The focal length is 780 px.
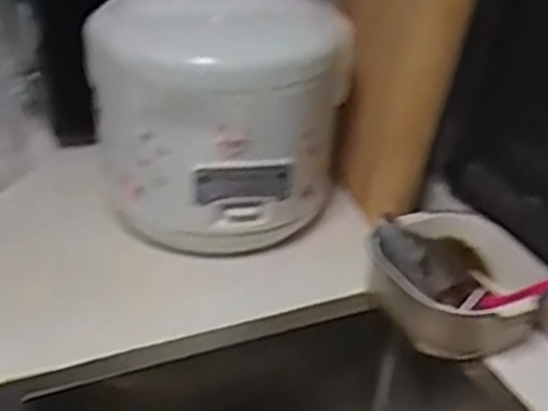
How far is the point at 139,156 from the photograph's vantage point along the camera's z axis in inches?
30.53

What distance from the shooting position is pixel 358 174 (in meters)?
0.908

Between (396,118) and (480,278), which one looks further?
(396,118)

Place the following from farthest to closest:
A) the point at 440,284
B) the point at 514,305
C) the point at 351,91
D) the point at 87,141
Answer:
the point at 87,141, the point at 351,91, the point at 440,284, the point at 514,305

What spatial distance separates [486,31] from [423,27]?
0.350ft

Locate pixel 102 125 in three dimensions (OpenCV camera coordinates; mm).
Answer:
(-201, -94, 908)

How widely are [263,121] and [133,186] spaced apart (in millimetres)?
176

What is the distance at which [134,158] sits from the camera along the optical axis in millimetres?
790

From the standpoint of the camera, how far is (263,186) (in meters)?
0.777

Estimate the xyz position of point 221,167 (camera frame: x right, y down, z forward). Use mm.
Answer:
(-51, -37, 757)

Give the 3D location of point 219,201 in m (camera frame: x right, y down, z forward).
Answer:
(-0.055, -0.004, 0.782)

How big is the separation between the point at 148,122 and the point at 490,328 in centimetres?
37.6

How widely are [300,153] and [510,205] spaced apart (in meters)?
0.215

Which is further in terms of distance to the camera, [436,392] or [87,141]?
[87,141]

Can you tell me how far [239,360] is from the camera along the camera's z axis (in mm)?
740

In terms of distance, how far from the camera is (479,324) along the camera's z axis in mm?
688

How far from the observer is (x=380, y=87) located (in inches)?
33.72

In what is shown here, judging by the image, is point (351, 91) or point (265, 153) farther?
point (351, 91)

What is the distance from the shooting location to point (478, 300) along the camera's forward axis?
0.739 m

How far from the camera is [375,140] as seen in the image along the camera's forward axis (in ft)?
2.933

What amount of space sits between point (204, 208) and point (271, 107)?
0.144m

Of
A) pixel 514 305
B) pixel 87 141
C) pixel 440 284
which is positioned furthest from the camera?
pixel 87 141

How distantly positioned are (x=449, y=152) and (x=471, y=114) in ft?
0.219
